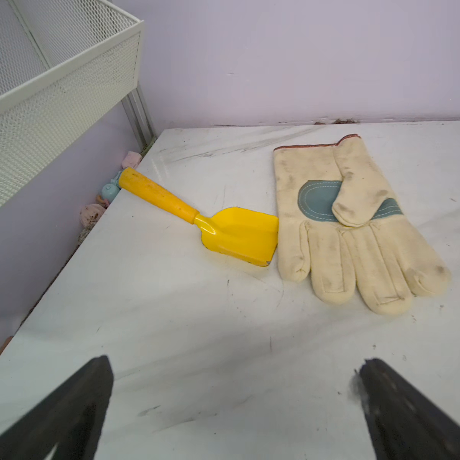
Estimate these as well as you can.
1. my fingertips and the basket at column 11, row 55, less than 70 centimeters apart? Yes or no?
Yes
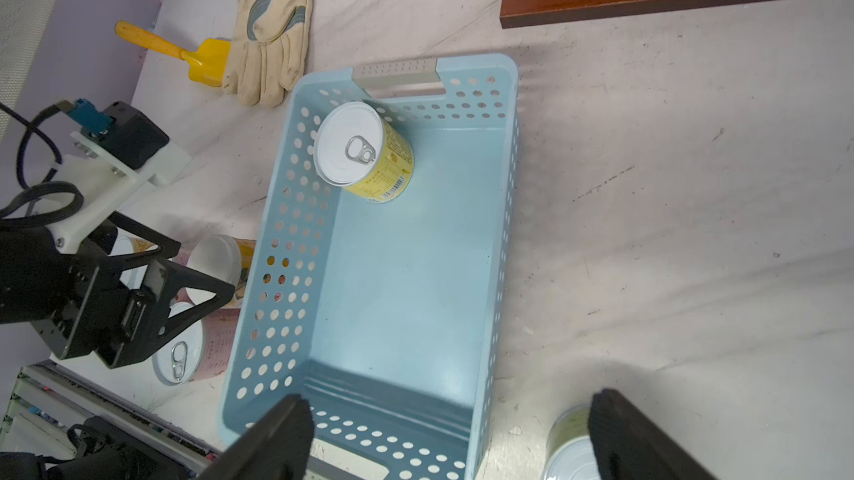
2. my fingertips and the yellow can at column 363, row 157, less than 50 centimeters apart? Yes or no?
Yes
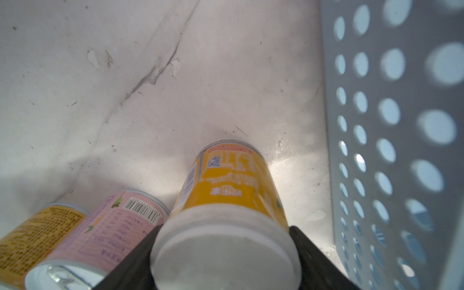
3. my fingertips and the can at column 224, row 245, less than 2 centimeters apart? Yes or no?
No
